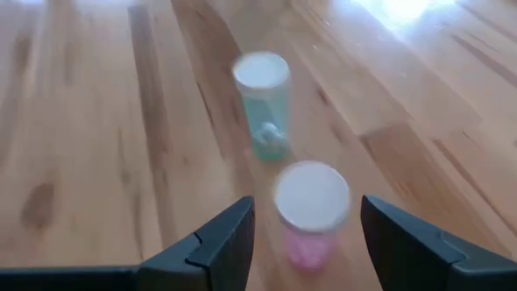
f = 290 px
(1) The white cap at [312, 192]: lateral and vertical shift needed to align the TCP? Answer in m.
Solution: Left 0.001 meters, then up 0.009 meters
